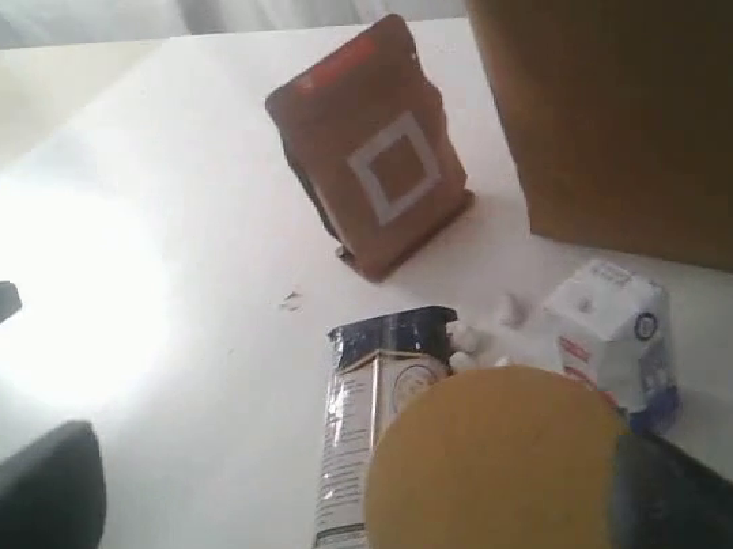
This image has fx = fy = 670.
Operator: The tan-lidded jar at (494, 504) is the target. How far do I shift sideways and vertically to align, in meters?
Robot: Jog 0.045 meters to the right and 0.063 meters down.
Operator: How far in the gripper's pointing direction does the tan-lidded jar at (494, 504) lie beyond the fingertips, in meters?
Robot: About 0.074 meters, forward only.
